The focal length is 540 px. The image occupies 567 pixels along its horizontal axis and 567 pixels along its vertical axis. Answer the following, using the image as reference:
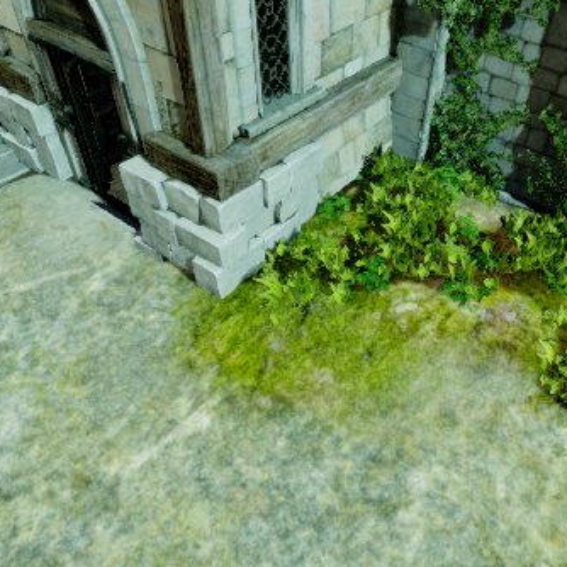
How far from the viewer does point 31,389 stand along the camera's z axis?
6718 mm

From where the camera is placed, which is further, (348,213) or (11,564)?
(348,213)

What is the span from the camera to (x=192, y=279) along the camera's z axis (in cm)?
770

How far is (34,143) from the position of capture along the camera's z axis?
29.3 feet

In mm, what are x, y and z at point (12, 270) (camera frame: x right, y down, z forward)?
(-3571, -229, 8069)

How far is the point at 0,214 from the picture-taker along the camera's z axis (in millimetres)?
8852

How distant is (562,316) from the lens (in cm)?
632

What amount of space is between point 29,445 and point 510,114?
7489mm

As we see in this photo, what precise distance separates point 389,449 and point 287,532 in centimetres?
129

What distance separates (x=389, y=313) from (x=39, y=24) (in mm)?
5653

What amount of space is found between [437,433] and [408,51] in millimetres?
5704

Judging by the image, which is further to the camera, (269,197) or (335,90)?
(335,90)

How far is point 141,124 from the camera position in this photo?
22.7 feet

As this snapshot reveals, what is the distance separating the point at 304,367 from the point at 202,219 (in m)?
2.16

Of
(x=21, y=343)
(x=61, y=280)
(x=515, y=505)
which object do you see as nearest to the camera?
(x=515, y=505)

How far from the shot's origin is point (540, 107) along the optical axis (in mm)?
7535

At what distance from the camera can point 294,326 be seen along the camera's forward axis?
694 centimetres

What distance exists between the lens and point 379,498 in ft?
18.1

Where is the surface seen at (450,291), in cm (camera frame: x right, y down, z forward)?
(217, 9, 676)

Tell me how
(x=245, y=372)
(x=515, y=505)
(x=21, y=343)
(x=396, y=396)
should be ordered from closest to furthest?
(x=515, y=505)
(x=396, y=396)
(x=245, y=372)
(x=21, y=343)

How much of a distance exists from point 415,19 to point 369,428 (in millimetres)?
5896

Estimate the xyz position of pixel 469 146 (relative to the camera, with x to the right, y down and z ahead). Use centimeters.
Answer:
(315, -231, 862)

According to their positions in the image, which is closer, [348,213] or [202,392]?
[202,392]
